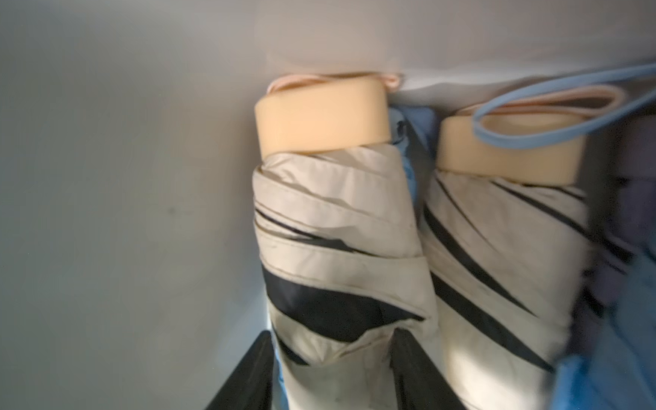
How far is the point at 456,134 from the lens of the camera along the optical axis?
0.107 metres

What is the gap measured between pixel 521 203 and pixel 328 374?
97 millimetres

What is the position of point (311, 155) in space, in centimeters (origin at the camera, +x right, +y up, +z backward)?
(-0.6, 1.8, -9.7)

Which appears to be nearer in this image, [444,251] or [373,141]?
[373,141]

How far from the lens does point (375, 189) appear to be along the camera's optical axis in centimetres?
9.2

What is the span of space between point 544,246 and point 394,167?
0.066 meters

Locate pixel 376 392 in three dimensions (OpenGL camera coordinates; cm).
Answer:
(1.8, -6.3, -9.3)

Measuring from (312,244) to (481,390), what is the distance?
9.3 centimetres

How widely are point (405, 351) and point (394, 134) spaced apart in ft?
0.259

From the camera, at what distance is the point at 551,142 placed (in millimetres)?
92

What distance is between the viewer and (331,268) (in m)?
0.092

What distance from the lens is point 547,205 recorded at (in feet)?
0.315

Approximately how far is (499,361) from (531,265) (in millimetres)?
39

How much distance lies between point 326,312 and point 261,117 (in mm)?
73

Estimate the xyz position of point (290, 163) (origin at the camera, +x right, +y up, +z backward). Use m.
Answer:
(-0.014, 0.015, -0.095)

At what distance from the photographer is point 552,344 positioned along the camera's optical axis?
3.86 inches

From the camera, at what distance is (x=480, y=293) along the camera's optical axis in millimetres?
106

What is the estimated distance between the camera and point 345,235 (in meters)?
0.093

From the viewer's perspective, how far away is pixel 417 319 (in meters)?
0.094

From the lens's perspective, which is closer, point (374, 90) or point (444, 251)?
point (374, 90)
